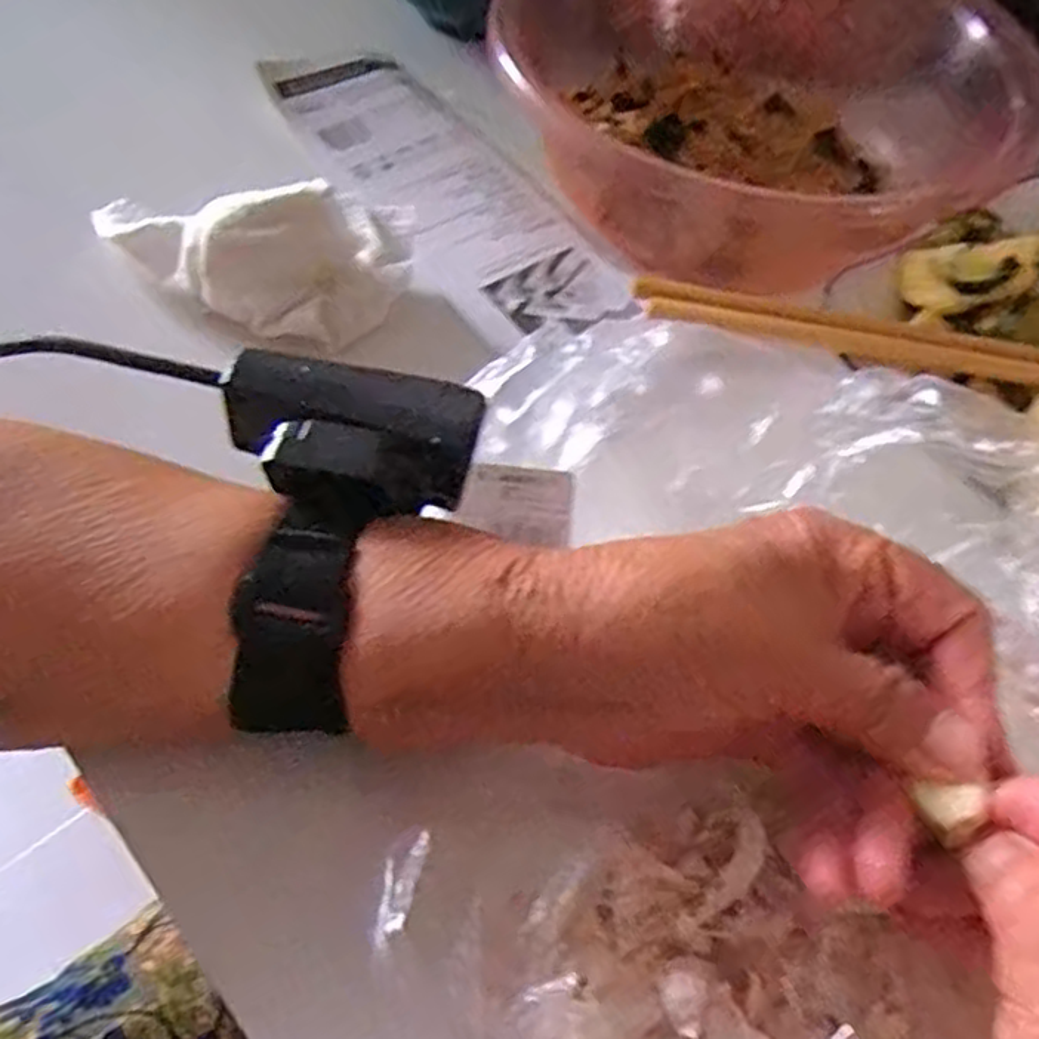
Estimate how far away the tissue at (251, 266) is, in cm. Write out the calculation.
Opposite edges: (112, 248), (412, 215)
Actual span ~ 11.5 cm
Span in pixels = sqrt((412 - 112)**2 + (248 - 215)**2) = 302 px
Focal length ~ 890 px
Distance = focal length * actual span / span in pixels = 890 * 11.5 / 302 = 33.9 cm
